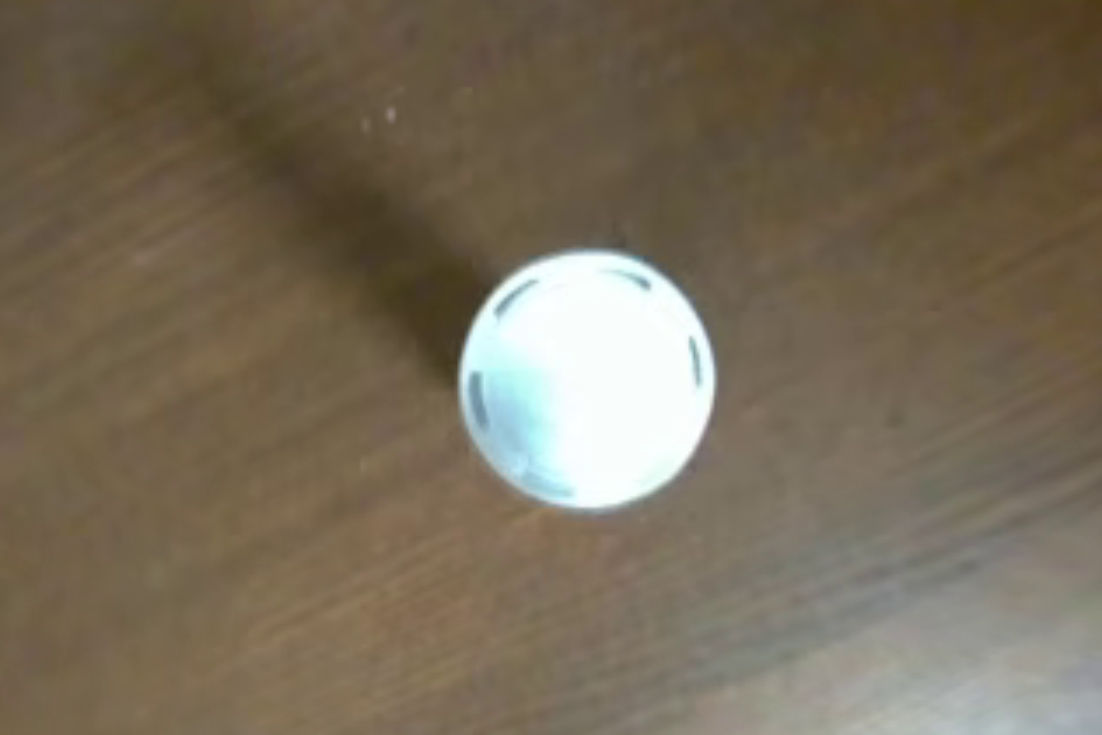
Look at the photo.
> What's the white cap's width?
3.4 cm
> distance from camera to the white cap?
15.3 cm
